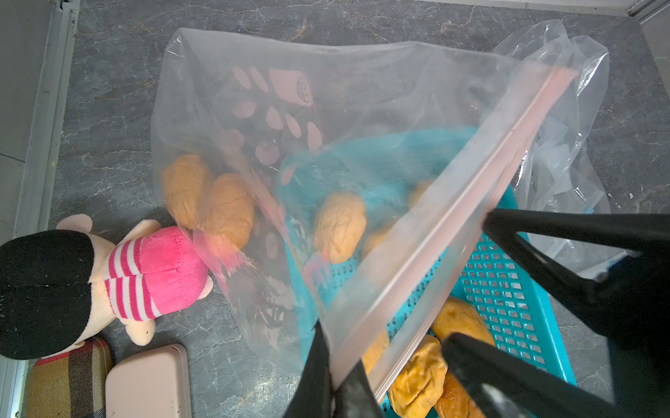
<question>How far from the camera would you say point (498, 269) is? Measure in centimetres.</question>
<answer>28.1 centimetres</answer>
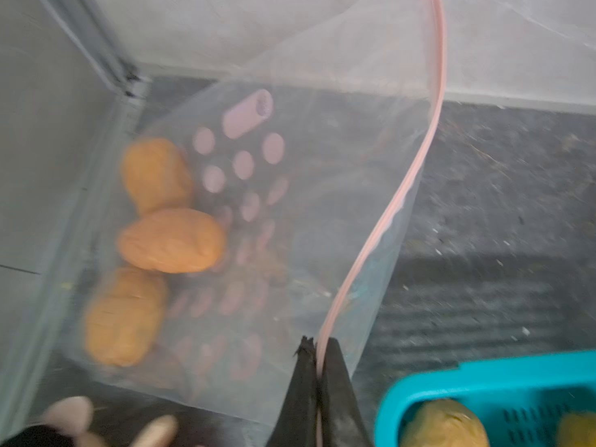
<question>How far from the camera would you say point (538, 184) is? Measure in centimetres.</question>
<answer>33.5 centimetres</answer>
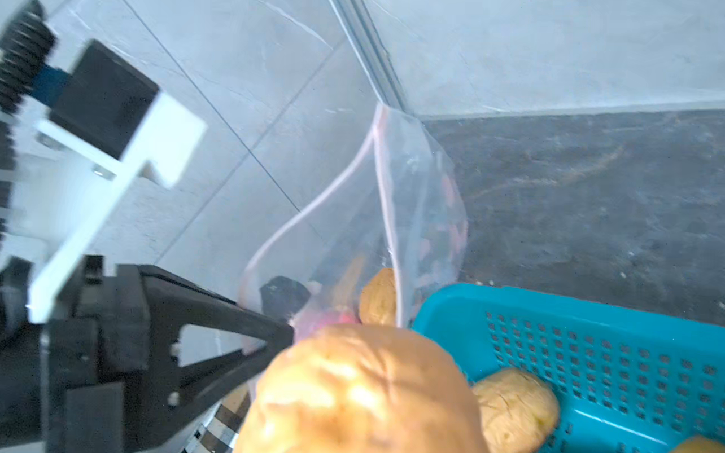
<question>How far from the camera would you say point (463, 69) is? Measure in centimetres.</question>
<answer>63.4 centimetres</answer>
